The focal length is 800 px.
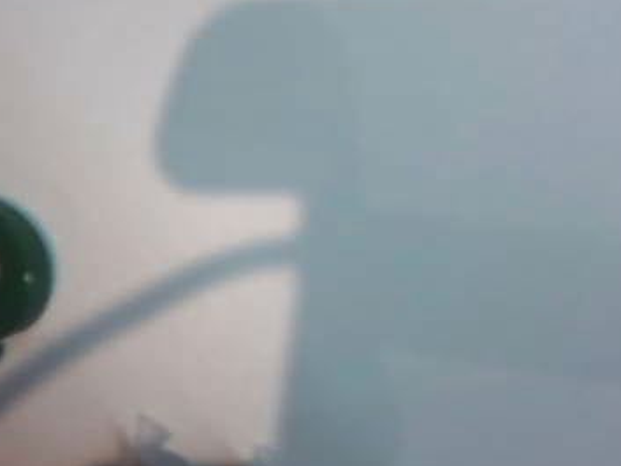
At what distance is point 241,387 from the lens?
0.348 ft

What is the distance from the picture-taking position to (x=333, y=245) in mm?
104

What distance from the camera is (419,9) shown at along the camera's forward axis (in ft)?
0.33

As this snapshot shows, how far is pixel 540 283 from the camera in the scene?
0.10 meters

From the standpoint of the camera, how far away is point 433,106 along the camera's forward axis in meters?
0.10

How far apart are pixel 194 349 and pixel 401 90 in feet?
0.14

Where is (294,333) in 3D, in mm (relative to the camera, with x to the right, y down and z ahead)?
(-2, 13, 105)

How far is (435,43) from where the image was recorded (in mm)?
101

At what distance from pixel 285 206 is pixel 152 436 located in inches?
1.40

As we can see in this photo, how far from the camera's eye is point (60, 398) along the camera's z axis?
0.11 metres

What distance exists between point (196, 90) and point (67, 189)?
22 mm

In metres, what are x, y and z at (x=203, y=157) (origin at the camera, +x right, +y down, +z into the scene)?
(-0.014, -0.010, 0.104)

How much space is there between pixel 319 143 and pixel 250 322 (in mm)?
25

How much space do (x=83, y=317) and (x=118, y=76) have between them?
3.3 cm

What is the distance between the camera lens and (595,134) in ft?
0.33

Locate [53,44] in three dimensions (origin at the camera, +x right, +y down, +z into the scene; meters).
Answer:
(-0.035, -0.025, 0.105)

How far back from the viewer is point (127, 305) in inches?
4.19
